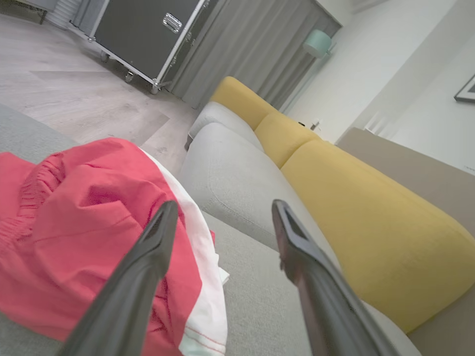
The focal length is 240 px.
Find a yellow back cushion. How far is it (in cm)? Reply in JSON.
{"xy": [408, 252], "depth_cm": 69.9}
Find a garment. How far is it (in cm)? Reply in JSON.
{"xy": [67, 208], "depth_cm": 14.8}
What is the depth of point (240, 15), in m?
3.026
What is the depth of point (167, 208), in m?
0.096
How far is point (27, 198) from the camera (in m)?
0.191
